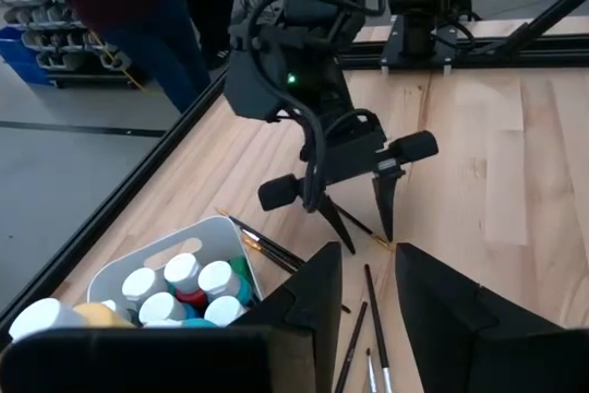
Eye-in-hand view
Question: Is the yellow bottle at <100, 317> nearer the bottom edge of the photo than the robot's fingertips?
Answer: Yes.

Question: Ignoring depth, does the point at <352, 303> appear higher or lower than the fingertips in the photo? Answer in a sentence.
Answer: In the photo, the point at <352, 303> appears lower than the fingertips.

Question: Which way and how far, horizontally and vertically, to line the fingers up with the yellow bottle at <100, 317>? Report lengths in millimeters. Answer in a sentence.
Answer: Translate 158 mm left and 87 mm down.

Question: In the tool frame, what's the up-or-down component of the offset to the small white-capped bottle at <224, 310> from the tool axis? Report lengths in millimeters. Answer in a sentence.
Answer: Shift 103 mm down to line up.

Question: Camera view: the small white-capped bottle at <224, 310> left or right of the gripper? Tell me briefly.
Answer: Left, judging by the image.

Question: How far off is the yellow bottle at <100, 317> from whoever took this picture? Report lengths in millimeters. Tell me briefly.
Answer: Depth: 217 mm.

